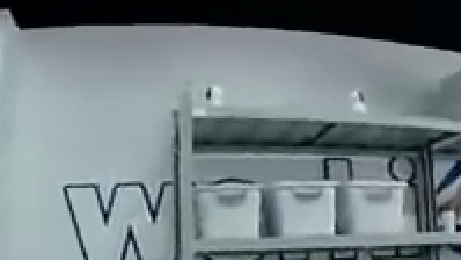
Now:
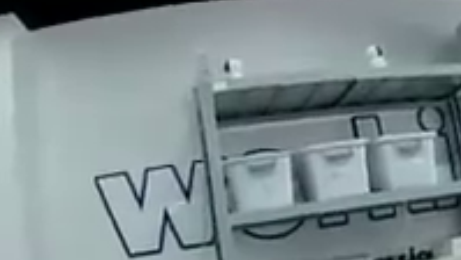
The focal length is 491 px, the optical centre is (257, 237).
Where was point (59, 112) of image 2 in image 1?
[37, 116]
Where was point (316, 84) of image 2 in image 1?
[294, 122]
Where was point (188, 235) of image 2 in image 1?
[150, 255]
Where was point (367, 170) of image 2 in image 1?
[334, 212]
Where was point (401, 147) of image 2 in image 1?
[371, 193]
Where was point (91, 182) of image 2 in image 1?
[60, 190]
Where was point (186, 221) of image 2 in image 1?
[149, 241]
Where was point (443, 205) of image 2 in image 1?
[405, 254]
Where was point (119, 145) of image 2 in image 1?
[93, 156]
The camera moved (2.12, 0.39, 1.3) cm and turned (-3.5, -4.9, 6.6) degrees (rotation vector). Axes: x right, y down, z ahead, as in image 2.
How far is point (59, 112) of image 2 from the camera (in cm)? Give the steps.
Same point in image 1: (37, 116)
Lens distortion: too large to triangulate
Depth ≈ 250.2 cm
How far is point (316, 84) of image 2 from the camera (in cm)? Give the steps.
Same point in image 1: (294, 122)
Lens distortion: too large to triangulate
Depth ≈ 214.0 cm
